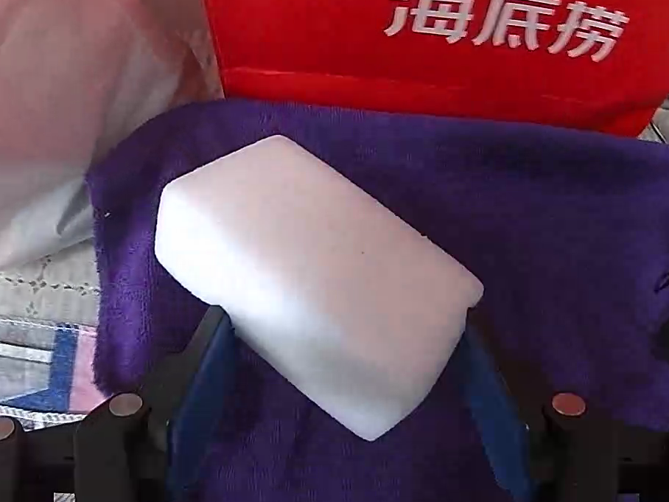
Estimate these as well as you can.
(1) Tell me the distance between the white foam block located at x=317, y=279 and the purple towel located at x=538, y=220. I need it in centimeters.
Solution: About 14.2 centimeters
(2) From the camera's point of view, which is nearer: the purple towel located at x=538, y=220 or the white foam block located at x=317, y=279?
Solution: The white foam block
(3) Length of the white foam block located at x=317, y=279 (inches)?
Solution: About 3.1 inches
